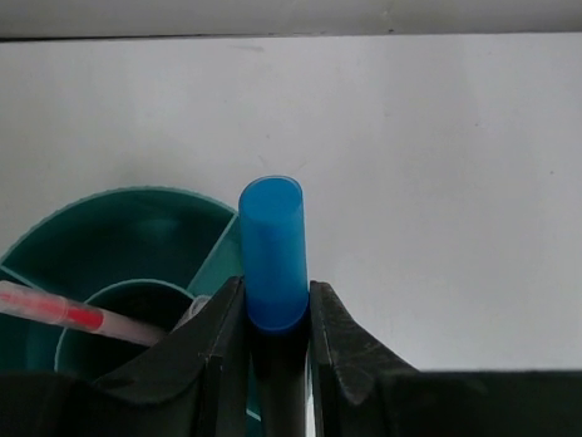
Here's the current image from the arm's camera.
Q: Is the camera more than 8 inches away from the point at (528, 68)?
A: Yes
Q: Measured from the camera, is the point at (274, 199) farther than the point at (450, 196)?
A: No
Q: Measure how far the point at (216, 340) and the point at (528, 68) are from each other. In inches, please.
A: 15.2
Q: How far do you reckon the point at (450, 196) is from the point at (325, 197) (inches)?
A: 3.7
Q: I'm wondering how far the point at (274, 199) is from the point at (439, 103). In inches, please.
A: 11.6
